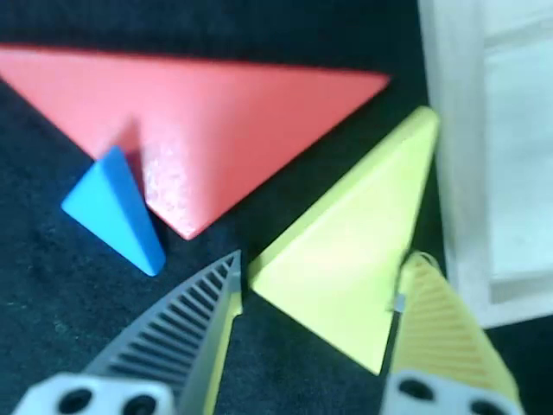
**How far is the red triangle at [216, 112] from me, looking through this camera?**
0.098m

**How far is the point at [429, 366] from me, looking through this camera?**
0.079m

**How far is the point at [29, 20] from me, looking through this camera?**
0.093m

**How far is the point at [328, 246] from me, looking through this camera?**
0.111m

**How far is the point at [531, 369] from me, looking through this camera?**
0.150m

